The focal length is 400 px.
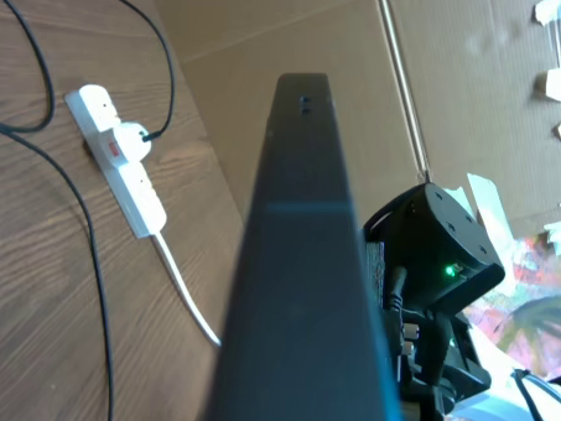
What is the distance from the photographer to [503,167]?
0.88 meters

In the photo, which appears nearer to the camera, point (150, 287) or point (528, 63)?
point (150, 287)

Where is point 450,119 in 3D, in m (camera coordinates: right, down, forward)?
(0.371, -0.199, 0.858)

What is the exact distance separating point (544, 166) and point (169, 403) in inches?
39.87

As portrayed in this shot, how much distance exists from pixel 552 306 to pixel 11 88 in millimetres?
1191

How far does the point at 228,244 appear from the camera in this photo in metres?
0.85

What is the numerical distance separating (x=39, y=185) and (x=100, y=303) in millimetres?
145

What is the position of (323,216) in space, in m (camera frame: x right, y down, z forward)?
(0.007, 0.001, 0.064)

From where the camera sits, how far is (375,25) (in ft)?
2.66

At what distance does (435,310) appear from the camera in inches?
9.49

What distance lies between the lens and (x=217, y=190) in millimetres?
879

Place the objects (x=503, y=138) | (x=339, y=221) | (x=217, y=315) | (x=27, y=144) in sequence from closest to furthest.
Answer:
1. (x=339, y=221)
2. (x=27, y=144)
3. (x=217, y=315)
4. (x=503, y=138)

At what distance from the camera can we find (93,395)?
423 millimetres

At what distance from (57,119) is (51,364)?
0.27m

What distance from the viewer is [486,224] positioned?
3.073ft

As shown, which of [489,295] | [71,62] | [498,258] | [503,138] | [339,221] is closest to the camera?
[339,221]

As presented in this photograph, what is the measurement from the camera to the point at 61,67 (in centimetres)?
51.9

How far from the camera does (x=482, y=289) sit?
8.90 inches

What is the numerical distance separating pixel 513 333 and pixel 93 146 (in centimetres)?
108.0

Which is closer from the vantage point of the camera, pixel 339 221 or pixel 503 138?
pixel 339 221

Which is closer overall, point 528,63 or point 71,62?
point 71,62

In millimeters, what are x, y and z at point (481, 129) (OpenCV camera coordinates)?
(441, -178, 855)

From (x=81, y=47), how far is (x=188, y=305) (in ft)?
1.31
